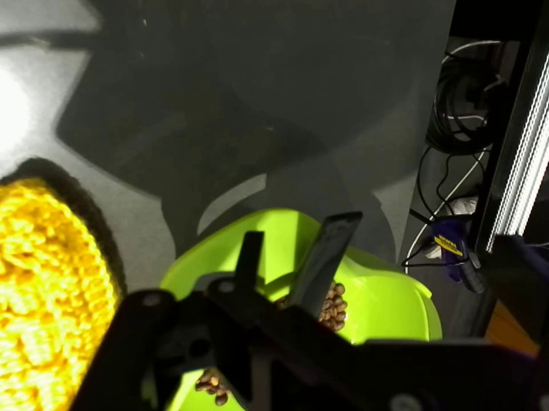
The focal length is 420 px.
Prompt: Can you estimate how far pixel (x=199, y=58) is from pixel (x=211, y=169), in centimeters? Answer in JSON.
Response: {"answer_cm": 6.3}

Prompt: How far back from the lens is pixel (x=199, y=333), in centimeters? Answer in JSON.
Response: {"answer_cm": 11.3}

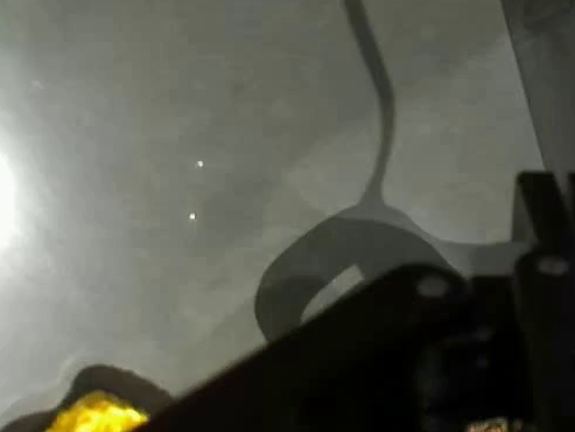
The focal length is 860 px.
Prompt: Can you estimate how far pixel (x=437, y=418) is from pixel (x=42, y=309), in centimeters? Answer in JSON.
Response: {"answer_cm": 30.3}

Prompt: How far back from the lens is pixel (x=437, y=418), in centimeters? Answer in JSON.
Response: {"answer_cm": 12.3}

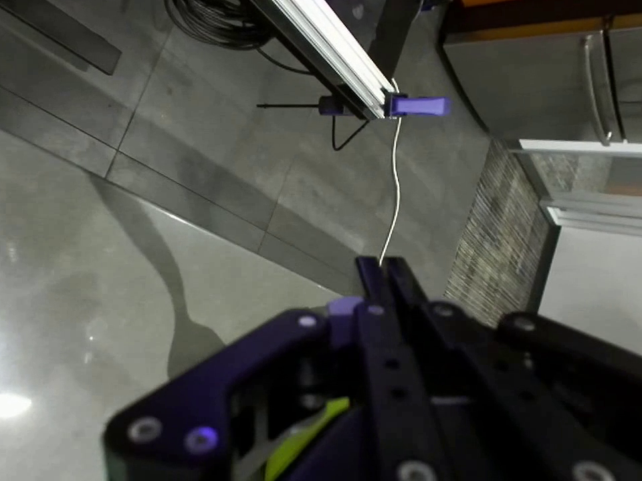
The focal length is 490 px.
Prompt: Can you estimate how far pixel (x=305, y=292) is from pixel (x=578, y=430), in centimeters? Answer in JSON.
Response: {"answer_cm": 34.5}

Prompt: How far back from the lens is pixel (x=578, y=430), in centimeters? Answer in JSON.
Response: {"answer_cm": 8.0}

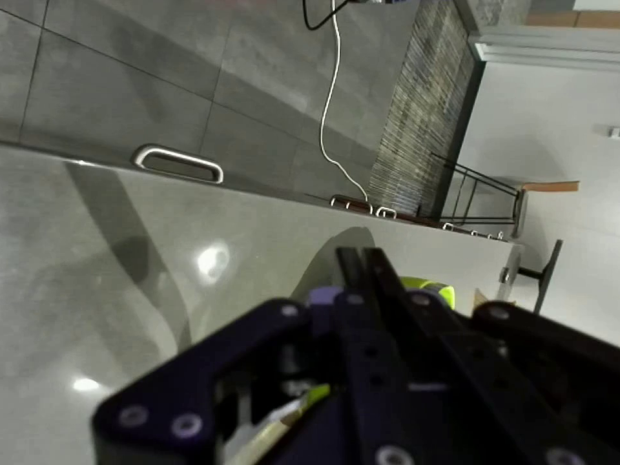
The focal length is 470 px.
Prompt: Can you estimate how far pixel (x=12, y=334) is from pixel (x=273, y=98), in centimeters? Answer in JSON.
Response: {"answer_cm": 164.1}

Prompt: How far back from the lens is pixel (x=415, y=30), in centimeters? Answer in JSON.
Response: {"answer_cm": 273.6}

